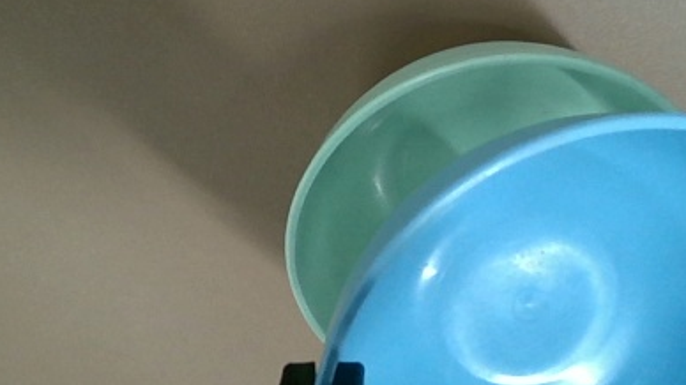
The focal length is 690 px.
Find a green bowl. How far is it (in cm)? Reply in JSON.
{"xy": [386, 181], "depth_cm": 24.1}
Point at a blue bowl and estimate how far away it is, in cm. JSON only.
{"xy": [628, 332], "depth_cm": 19.5}
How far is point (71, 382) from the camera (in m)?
0.318
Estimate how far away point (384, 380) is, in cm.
18.6
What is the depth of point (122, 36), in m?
0.235
